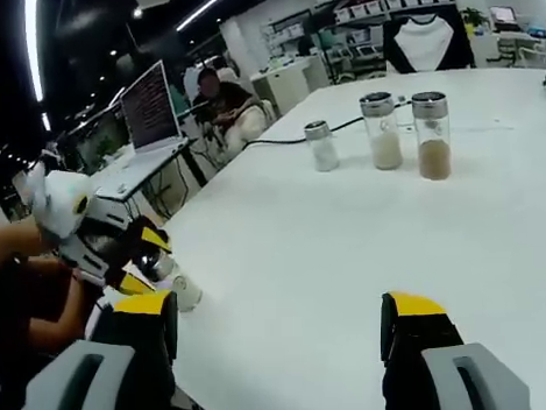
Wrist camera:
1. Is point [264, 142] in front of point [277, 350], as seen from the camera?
No
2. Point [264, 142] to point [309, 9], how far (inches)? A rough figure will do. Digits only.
196
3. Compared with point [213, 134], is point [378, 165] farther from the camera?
No
